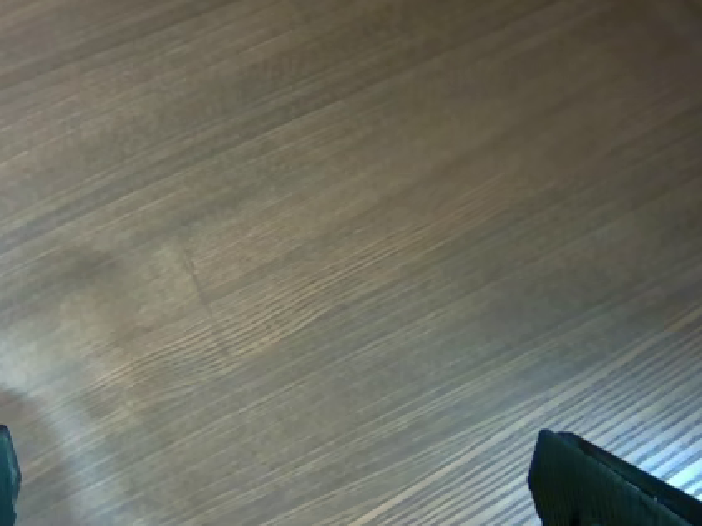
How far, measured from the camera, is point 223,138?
15.66 inches

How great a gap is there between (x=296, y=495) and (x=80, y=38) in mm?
385

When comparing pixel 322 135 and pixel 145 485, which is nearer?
pixel 145 485

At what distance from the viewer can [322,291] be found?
37.1cm

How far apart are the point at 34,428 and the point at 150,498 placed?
91mm

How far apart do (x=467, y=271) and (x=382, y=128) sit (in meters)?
0.123

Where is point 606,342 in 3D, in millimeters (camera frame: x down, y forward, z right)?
(52, 376, 167)

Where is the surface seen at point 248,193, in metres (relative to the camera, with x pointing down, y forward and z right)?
(-0.051, 0.387, -0.076)

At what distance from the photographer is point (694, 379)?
0.373m

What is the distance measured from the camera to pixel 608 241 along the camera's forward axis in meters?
0.396

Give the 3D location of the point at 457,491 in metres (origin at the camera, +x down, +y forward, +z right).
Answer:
(0.141, 0.343, 0.064)

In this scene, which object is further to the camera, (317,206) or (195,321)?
(317,206)

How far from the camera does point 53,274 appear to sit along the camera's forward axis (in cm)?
35.9

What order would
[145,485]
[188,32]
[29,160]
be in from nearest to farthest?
1. [145,485]
2. [29,160]
3. [188,32]

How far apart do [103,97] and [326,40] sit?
182mm

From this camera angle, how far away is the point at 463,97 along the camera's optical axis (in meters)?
0.421

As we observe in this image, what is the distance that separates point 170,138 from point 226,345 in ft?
0.539

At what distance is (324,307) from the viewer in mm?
368

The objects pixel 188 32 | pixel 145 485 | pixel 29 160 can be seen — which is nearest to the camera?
pixel 145 485

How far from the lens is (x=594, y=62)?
1.432ft

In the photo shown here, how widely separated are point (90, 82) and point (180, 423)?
0.274 metres

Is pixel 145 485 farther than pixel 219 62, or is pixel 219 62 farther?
pixel 219 62

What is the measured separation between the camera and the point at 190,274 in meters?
0.367
